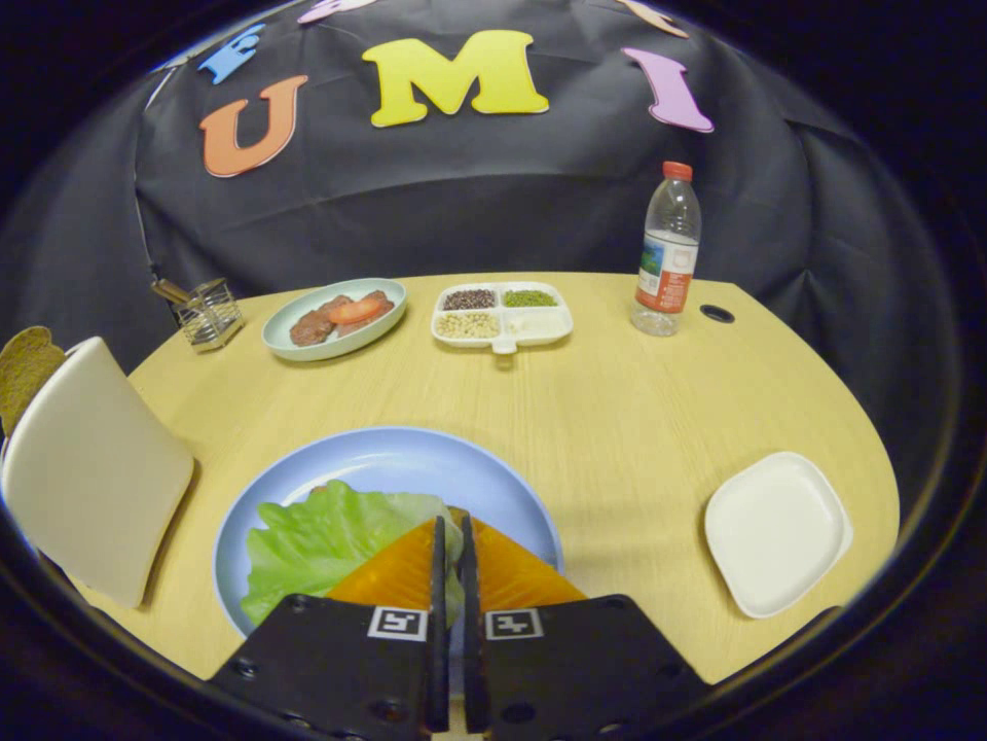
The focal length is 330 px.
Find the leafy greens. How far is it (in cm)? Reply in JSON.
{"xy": [315, 540], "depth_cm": 13.9}
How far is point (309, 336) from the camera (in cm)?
39.2
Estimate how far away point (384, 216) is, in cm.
59.7
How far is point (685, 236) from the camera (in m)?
0.263
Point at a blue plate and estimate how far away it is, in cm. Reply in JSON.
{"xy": [417, 463], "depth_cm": 21.5}
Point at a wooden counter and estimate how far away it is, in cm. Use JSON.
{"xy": [623, 412], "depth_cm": 25.6}
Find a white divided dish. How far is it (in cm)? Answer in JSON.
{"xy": [546, 326], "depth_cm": 35.8}
